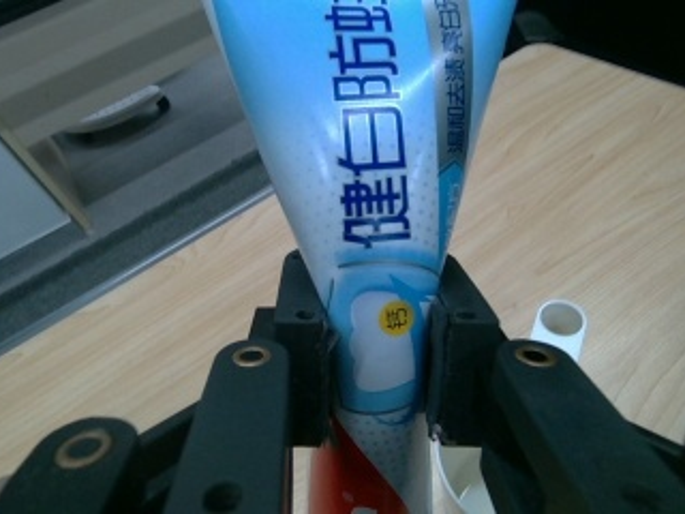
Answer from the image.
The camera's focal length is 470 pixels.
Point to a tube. (x=379, y=215)
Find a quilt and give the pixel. I don't see a quilt.
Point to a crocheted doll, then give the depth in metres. I don't see any crocheted doll in this image.
